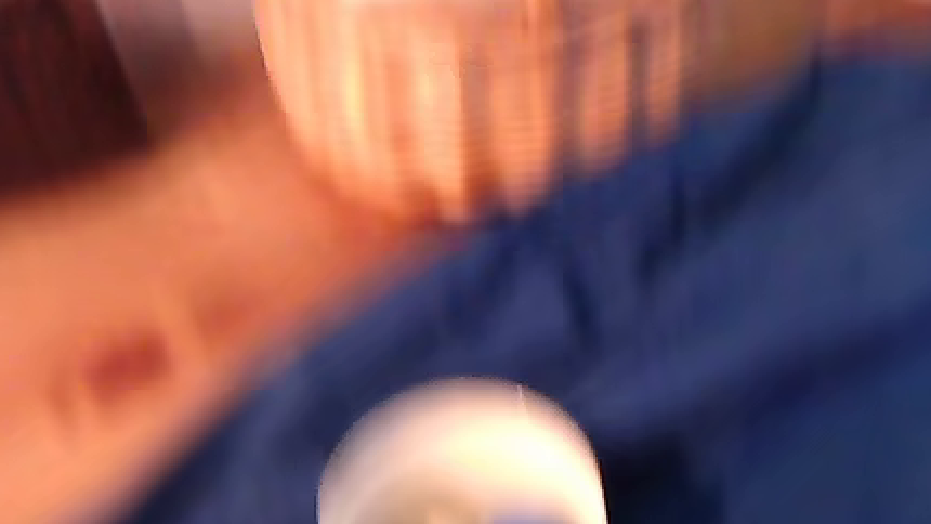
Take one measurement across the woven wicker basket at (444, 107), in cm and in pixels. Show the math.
Actual size ~ 20.0 cm
Edges: (262, 51), (710, 6)
Size in the image = sqrt((710 - 262)**2 + (51 - 6)**2) = 450 px
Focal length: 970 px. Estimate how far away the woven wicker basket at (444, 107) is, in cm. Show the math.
Distance = focal length * actual size / size in the image = 970 * 20.0 / 450 = 43.1 cm
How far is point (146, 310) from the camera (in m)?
0.429
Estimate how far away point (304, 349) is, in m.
0.369
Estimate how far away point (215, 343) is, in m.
0.418
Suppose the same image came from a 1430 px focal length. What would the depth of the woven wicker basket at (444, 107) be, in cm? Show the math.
Distance = focal length * actual size / size in the image = 1430 * 20.0 / 450 = 63.6 cm
